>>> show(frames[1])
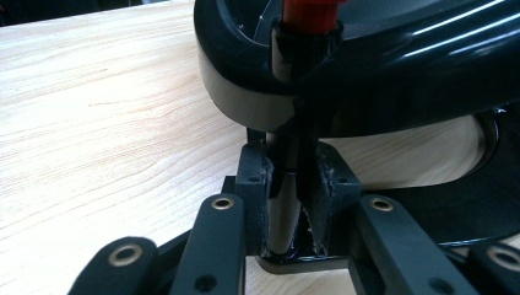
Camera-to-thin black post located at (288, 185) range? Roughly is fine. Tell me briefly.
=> Roughly 0.09 m.
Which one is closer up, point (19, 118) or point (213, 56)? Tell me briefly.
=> That would be point (213, 56).
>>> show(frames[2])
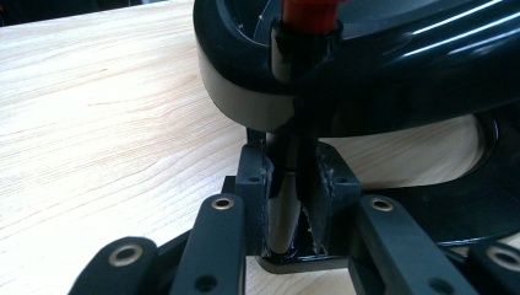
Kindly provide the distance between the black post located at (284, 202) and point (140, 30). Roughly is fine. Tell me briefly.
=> It's about 0.34 m.
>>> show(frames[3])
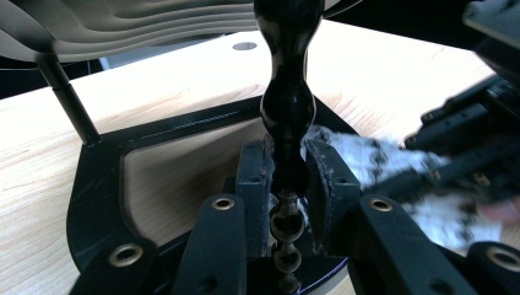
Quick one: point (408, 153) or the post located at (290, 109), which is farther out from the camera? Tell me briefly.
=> Looks like point (408, 153).
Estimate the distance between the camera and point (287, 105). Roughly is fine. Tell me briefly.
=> About 0.08 m from the camera.
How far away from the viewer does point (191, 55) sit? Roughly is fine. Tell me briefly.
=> I'd estimate 0.51 m.
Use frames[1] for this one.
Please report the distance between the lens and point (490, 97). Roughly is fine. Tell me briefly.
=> It's 0.06 m away.
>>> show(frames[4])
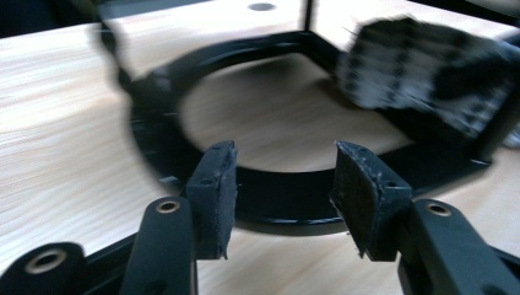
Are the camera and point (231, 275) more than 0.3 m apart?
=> no
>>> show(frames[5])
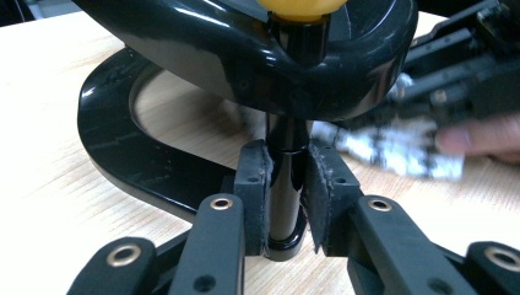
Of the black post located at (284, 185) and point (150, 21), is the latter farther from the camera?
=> no
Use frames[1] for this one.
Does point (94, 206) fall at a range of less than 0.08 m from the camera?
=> no
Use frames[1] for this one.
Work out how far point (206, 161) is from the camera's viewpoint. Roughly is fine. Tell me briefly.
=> Approximately 0.19 m.
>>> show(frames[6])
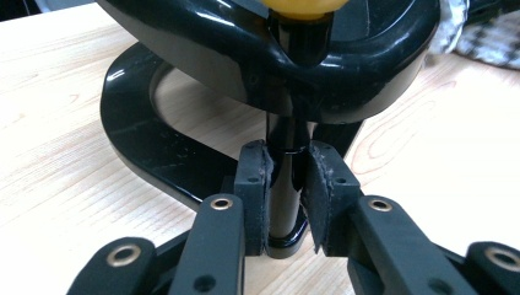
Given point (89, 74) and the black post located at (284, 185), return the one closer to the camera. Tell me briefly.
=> Should be the black post located at (284, 185).
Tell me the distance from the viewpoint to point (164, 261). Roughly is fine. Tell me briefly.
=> The depth is 0.06 m.
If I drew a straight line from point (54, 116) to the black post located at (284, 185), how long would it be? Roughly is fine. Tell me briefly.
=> About 0.22 m apart.
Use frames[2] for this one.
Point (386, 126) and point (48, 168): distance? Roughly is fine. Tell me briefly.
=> approx 0.21 m
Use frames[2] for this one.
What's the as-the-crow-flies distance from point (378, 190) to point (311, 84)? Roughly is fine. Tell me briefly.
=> Best guess: 0.14 m.
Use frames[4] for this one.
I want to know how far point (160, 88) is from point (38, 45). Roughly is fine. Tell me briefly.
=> Around 0.24 m.
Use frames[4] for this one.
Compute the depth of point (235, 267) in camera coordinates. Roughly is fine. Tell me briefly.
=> I'd say 0.14 m.
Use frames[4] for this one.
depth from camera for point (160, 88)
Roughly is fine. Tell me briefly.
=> Somewhere near 0.25 m.
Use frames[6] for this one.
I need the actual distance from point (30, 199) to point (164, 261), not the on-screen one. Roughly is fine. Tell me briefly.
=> Approximately 0.16 m.
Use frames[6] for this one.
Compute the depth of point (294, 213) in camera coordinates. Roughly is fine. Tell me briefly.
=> 0.11 m from the camera.
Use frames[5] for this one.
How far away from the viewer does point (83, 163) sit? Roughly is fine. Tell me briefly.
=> 0.19 m.
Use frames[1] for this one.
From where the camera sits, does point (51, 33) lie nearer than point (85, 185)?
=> no
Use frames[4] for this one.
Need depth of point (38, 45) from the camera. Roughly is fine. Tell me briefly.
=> About 0.35 m from the camera.
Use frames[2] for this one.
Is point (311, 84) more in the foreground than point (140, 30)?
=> yes
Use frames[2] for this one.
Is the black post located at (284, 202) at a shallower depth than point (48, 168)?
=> yes
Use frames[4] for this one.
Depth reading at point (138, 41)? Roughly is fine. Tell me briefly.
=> It's roughly 0.36 m from the lens.
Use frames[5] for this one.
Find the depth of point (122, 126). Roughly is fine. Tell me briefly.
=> 0.18 m from the camera.
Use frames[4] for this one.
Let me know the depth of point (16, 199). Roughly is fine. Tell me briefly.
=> Close to 0.17 m.
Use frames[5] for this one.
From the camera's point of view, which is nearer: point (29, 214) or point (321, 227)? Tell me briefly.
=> I'd say point (321, 227).
